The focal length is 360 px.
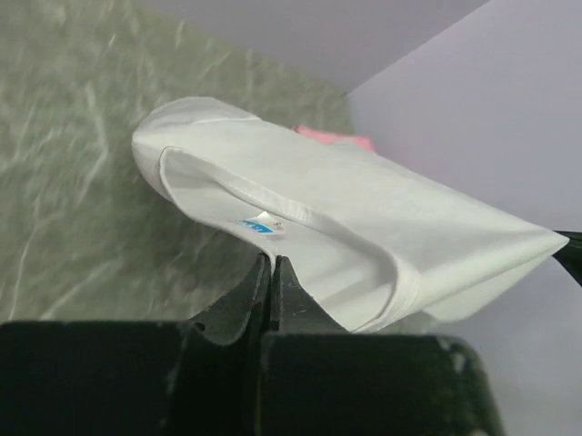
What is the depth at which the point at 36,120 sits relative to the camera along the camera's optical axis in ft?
1.241

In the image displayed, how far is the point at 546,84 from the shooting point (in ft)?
2.211

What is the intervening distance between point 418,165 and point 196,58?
1.790ft

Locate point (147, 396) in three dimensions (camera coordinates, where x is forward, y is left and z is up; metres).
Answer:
(0.030, 0.012, -0.015)

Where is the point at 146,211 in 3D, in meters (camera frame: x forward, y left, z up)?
(0.438, 0.176, 0.011)

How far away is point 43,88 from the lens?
15.48 inches

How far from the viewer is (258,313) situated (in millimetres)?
88

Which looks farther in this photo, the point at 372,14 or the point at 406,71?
the point at 406,71

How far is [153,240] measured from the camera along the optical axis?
43.2 cm

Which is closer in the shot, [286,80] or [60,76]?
[60,76]

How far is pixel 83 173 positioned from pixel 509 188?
754mm

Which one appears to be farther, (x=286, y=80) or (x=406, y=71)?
(x=406, y=71)

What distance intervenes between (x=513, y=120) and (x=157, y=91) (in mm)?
673

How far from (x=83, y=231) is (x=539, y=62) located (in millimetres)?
828

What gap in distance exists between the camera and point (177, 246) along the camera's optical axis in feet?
1.487

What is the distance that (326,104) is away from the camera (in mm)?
861

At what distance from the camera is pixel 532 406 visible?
71.1cm
